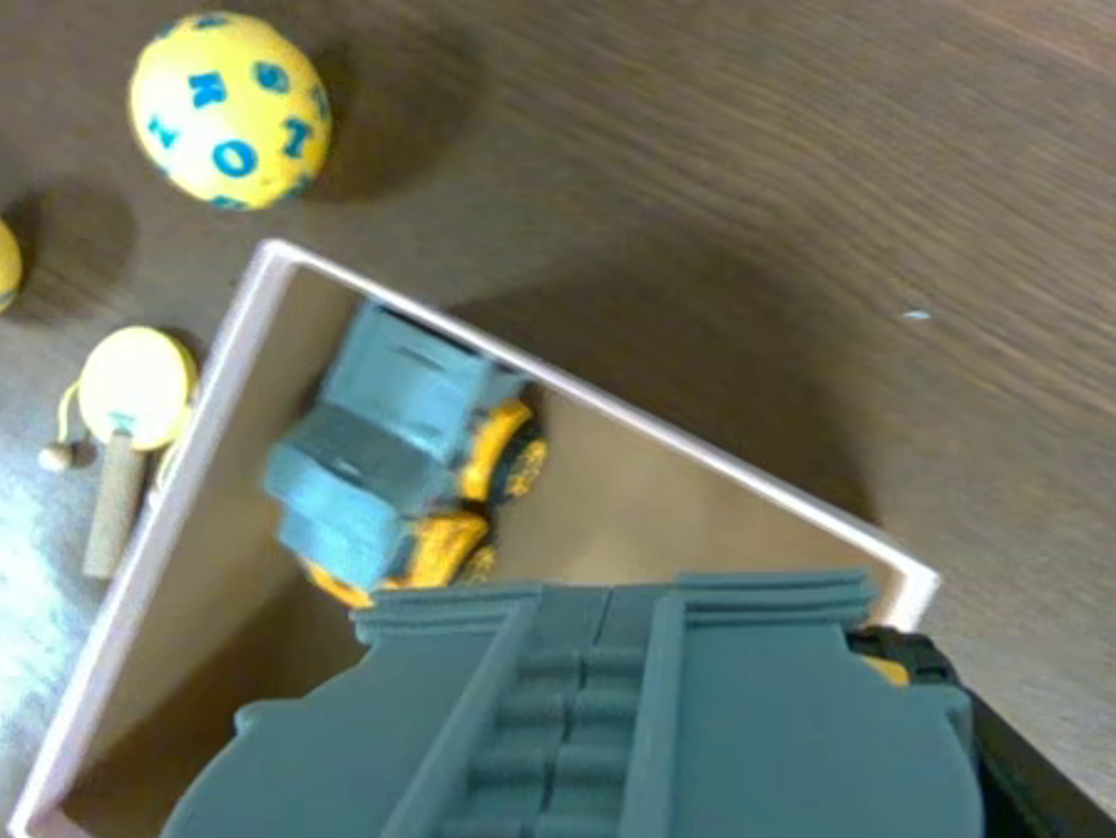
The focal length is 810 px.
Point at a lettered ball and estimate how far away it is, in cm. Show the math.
Pixel: (232, 123)
Opposite edges: (167, 175), (294, 48)
Size in pixels = √((294 − 167)² + (175 − 48)²) = 180 px
True size ≈ 6.3 cm
Depth = focal length × true size / size in pixels = 810 × 6.3 / 180 = 28.4 cm
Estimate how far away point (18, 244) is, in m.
0.355
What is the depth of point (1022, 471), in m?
0.268
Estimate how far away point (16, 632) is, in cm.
35.2
